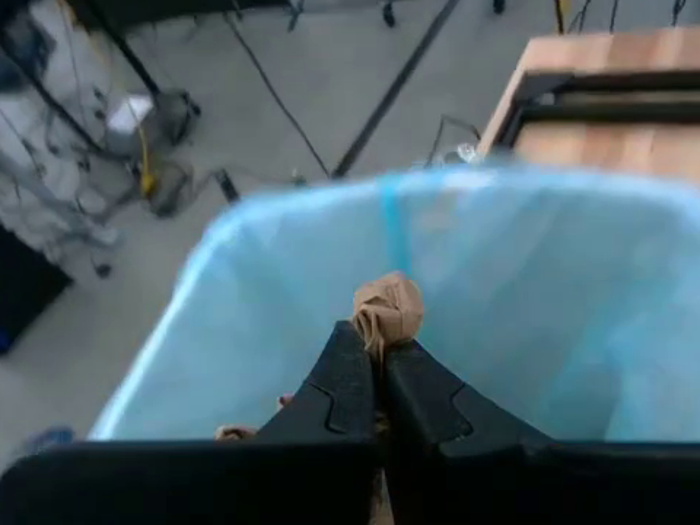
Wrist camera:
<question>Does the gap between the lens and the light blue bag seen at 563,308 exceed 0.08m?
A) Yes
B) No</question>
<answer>A</answer>
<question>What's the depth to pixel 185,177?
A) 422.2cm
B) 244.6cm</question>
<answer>B</answer>
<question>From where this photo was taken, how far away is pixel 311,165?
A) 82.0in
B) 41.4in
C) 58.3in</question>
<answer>A</answer>
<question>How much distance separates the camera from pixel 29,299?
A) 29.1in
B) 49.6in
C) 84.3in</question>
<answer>C</answer>
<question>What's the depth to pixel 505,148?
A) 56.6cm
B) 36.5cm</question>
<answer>A</answer>
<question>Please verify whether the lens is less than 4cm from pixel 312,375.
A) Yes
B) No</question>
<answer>B</answer>
